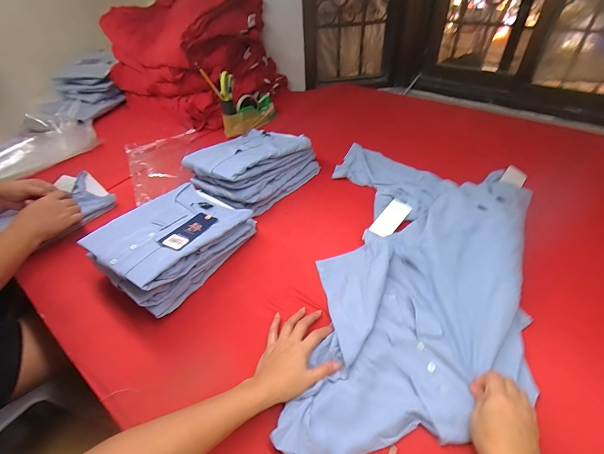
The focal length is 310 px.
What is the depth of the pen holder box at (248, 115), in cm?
102.7
